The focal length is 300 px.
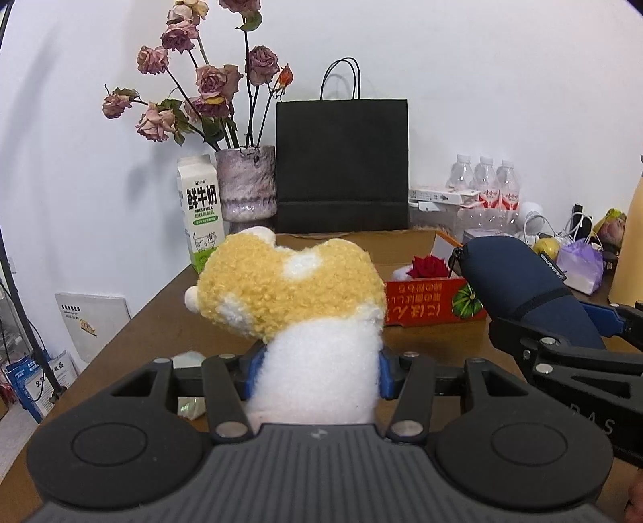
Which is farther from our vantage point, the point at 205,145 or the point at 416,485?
the point at 205,145

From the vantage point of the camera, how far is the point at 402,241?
570mm

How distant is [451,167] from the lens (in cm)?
63.0

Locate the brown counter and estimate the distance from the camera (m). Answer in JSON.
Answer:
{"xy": [160, 322], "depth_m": 0.409}

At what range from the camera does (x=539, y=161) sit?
1.944 feet

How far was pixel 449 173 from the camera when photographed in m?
0.637

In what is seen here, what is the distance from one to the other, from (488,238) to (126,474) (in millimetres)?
219

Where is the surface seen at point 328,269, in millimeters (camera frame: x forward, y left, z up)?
(134, -4, -1)

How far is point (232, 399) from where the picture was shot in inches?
2.86

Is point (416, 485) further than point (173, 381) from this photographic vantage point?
No

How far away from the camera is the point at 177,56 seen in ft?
1.812

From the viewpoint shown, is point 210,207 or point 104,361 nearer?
point 104,361

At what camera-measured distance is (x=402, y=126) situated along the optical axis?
49.8 cm

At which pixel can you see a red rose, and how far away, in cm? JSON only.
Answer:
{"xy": [429, 266], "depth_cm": 39.5}

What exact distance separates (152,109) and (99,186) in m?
0.463

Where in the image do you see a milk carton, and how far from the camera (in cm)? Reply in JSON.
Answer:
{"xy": [202, 211], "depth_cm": 54.5}

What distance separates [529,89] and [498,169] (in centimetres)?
25.5

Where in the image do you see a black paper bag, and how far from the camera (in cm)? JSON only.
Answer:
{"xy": [342, 165], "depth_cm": 54.4}

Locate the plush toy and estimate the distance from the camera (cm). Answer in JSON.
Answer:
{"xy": [297, 305], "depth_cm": 12.7}

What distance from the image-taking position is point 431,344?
0.343 metres

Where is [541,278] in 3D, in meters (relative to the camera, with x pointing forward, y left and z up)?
(0.147, -0.135, -0.006)

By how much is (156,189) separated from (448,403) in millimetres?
788
